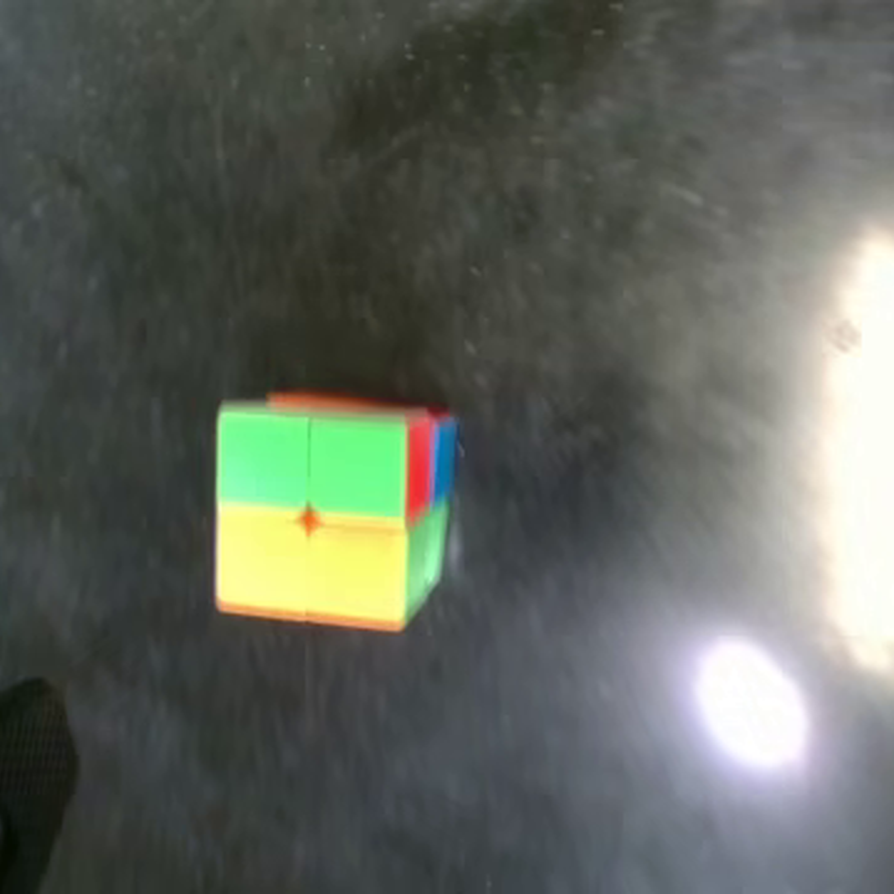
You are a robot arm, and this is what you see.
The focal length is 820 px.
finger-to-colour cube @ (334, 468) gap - 0.116 m
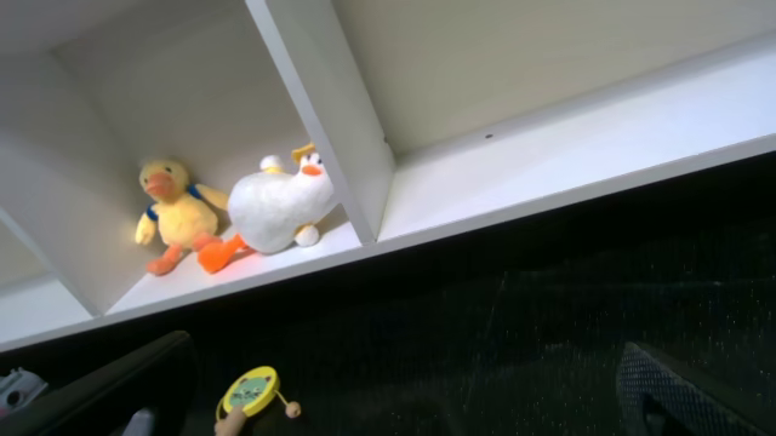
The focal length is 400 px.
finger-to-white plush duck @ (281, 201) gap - 0.272 m
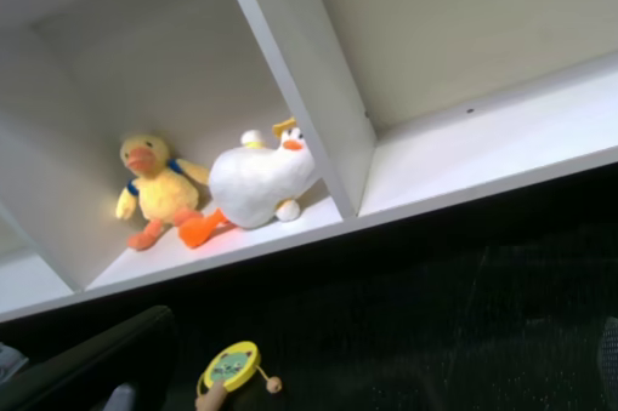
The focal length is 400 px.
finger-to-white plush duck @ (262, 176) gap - 0.272 m
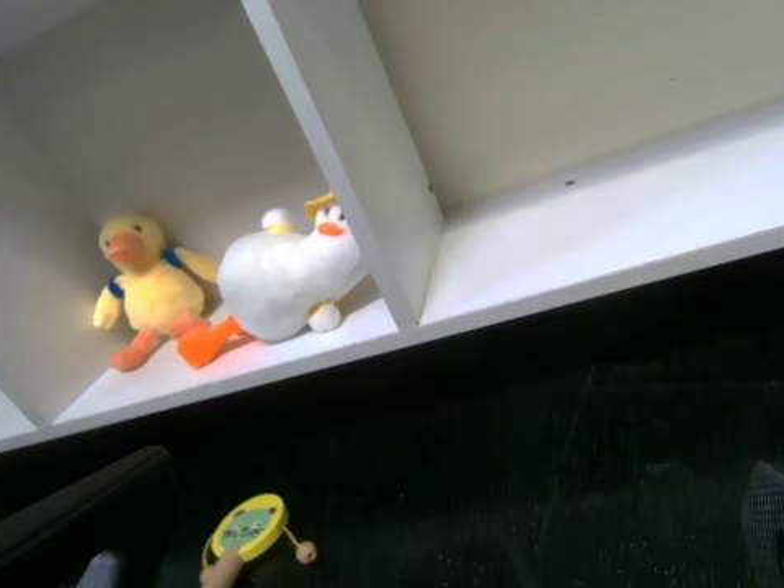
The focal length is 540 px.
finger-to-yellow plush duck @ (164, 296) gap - 0.421 m
